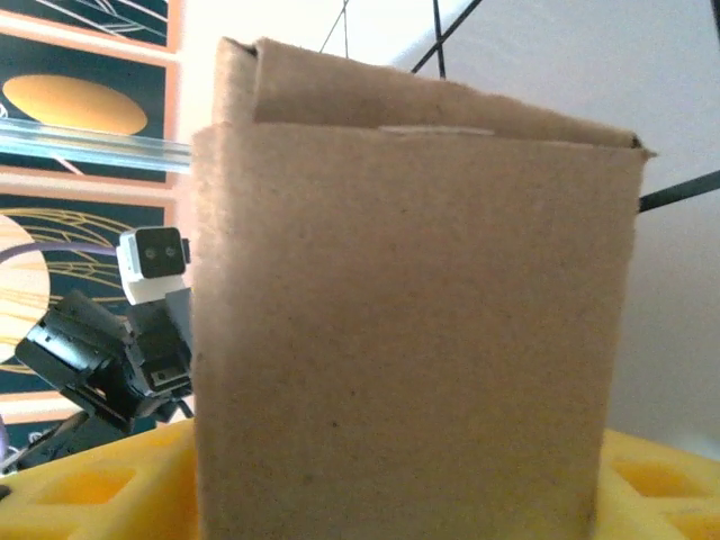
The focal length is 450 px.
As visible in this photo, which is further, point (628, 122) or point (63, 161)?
point (63, 161)

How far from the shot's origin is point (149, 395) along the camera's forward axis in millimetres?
340

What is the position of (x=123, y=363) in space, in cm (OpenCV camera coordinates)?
(-18.9, 7.1, 35.3)

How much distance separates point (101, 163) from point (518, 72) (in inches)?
30.95

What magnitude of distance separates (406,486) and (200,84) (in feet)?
2.169

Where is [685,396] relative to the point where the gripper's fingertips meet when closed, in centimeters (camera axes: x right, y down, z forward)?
(7.2, -0.7, 0.8)

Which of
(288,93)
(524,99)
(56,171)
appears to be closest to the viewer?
(288,93)

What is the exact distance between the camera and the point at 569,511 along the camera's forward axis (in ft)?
0.213

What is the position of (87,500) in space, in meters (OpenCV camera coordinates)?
(-0.043, 0.035, 0.069)

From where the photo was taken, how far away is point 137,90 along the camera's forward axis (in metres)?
0.618

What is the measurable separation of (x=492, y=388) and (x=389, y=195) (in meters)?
0.030

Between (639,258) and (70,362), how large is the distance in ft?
1.275

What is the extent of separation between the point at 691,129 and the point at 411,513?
0.339 ft

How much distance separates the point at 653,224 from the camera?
108 mm

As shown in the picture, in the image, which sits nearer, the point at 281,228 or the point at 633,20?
the point at 281,228

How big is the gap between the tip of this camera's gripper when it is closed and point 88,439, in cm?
36.1

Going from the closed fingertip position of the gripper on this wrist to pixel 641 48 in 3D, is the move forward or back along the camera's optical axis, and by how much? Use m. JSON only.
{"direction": "forward", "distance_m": 0.019}

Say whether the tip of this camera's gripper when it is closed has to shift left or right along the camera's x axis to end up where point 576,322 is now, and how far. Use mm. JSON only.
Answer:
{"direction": "right", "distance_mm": 27}

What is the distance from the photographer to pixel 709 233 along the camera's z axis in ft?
0.318

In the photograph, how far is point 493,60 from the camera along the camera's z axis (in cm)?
16.4

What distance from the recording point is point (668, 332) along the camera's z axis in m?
0.104

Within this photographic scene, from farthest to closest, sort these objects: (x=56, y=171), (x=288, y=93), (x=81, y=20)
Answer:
(x=56, y=171)
(x=81, y=20)
(x=288, y=93)

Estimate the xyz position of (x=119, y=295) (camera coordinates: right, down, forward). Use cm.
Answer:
(-39.8, 3.4, 73.3)

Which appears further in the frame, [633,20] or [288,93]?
[633,20]

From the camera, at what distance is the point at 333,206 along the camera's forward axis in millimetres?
53

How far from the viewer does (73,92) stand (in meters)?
0.619

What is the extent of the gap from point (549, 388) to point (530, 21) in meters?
0.136
